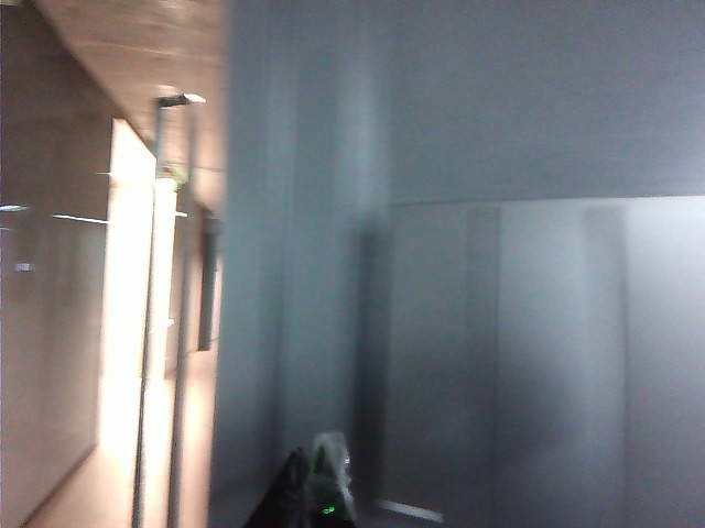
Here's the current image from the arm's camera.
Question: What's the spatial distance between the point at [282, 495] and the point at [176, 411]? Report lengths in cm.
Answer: 142.1 cm

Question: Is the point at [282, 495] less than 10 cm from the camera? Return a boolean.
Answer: true

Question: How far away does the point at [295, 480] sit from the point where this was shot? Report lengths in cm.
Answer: 8.3 cm

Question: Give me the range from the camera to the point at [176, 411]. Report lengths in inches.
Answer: 53.7 in

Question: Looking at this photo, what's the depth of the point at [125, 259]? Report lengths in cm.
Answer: 360.7 cm

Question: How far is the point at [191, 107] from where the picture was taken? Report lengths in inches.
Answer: 54.6 in

